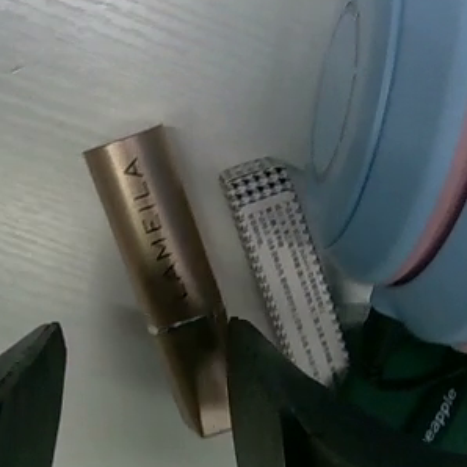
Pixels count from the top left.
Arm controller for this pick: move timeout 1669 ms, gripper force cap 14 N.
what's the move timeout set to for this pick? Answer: The move timeout is 1669 ms.
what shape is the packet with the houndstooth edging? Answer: Long, thin and rectangular.
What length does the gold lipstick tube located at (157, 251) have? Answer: approx. 0.084 m
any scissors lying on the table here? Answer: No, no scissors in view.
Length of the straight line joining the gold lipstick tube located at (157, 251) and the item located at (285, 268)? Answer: approx. 0.035 m
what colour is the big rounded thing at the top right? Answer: It's mostly light blue.
